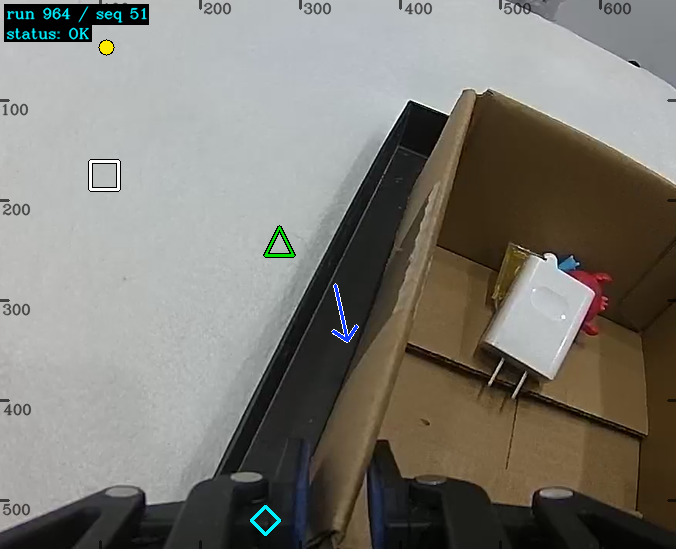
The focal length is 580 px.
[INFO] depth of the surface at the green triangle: 28.0 centimeters
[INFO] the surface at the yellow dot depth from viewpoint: 35.1 centimeters
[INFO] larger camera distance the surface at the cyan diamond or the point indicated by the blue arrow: the point indicated by the blue arrow
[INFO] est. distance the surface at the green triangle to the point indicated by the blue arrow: 6.3 centimeters
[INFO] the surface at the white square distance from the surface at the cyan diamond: 23.8 centimeters
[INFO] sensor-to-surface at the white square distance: 28.2 centimeters
